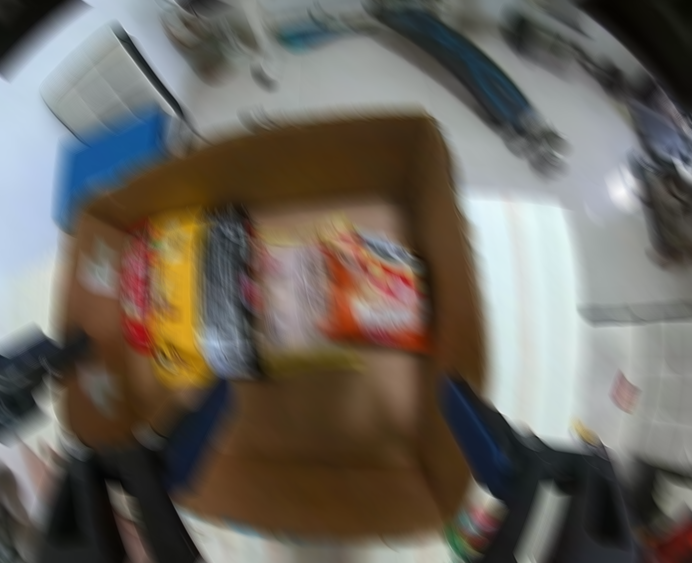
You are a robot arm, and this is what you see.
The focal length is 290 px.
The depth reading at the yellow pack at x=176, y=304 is 214mm.
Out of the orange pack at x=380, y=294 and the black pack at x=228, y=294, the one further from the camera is the black pack.
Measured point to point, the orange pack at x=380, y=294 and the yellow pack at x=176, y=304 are 170mm apart.
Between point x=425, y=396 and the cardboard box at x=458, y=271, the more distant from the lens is point x=425, y=396.
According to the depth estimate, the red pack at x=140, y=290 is 239mm from the camera.
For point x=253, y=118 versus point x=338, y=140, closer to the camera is point x=338, y=140.
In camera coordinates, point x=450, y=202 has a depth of 149mm.
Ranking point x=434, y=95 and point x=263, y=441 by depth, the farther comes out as point x=434, y=95.
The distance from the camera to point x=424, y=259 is 222mm.
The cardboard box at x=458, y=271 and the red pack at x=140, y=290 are 288mm apart.
